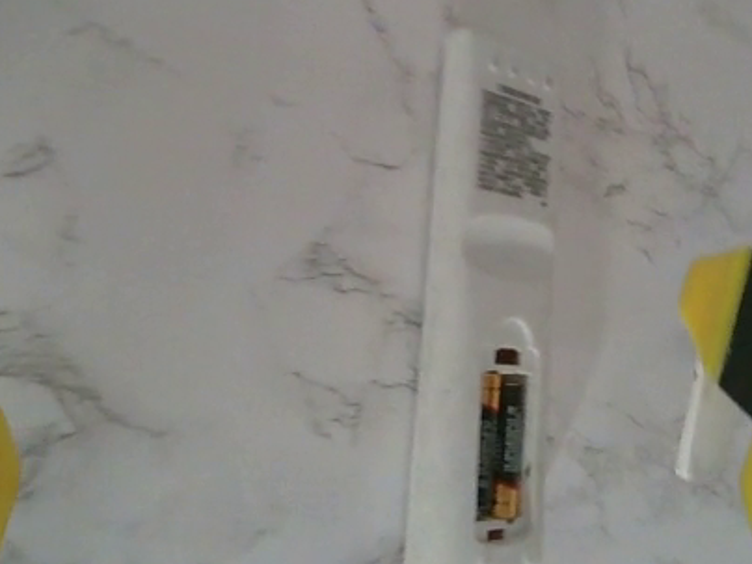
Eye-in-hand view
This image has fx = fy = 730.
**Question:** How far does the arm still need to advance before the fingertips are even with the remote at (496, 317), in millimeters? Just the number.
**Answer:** 123

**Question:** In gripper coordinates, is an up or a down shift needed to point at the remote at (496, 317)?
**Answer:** down

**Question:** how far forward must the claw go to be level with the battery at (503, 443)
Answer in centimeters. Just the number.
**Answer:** 10.0

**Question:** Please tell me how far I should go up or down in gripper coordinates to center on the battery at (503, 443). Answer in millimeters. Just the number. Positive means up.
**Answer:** -104

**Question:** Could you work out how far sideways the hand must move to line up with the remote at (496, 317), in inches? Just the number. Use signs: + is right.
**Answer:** +1.4

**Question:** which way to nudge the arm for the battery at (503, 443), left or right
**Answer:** right

